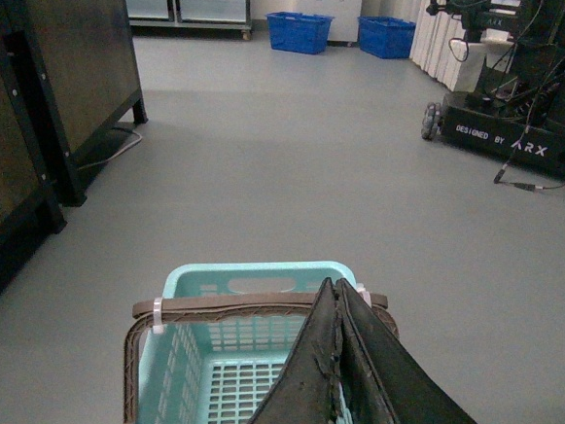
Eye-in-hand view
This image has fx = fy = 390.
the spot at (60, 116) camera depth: 105cm.
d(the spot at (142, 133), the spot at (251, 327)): 118cm.
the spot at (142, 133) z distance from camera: 158cm.
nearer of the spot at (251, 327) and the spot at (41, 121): The spot at (251, 327).
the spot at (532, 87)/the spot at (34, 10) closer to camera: The spot at (34, 10).
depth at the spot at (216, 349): 68cm.
